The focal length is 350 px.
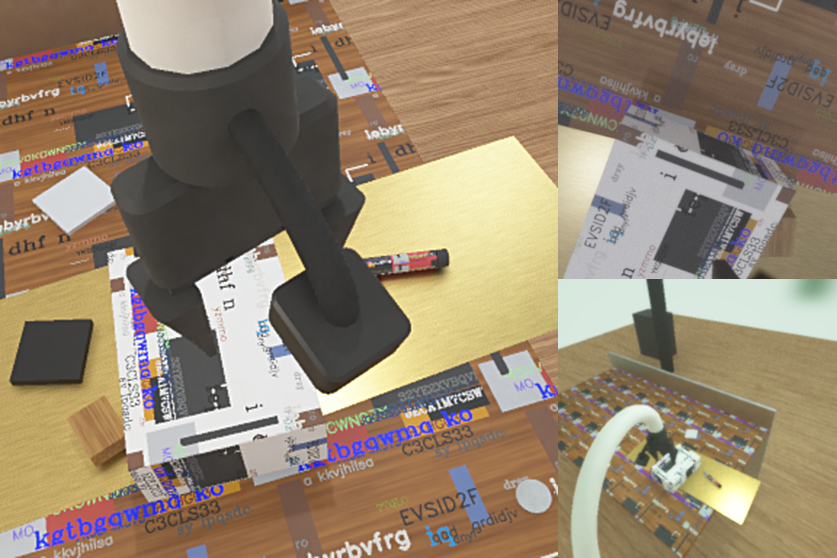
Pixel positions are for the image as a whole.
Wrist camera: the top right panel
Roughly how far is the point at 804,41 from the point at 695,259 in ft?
0.683

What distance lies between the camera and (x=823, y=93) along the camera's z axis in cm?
32.4

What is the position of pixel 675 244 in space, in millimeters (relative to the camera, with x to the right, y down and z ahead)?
(-19, 87, 286)

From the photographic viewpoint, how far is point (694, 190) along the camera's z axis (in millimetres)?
272

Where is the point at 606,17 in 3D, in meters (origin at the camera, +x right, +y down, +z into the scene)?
(-0.078, -0.105, 0.291)

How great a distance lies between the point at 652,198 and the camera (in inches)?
10.72

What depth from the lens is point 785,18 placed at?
30.1 cm

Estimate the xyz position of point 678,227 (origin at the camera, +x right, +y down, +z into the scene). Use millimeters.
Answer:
(-16, 72, 282)

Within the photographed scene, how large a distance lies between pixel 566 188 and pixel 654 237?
11.4 centimetres

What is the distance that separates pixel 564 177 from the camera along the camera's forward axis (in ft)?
1.094

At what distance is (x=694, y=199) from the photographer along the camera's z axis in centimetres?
27.5

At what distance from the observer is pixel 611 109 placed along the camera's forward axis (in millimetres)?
316

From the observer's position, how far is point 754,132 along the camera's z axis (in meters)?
0.331

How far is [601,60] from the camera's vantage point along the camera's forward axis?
30.2cm
